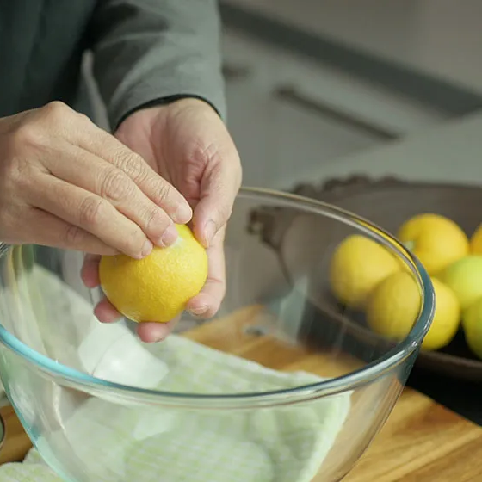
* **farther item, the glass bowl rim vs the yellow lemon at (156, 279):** The yellow lemon.
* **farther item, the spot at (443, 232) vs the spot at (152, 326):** The spot at (443, 232).
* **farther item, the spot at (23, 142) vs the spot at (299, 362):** The spot at (299, 362).
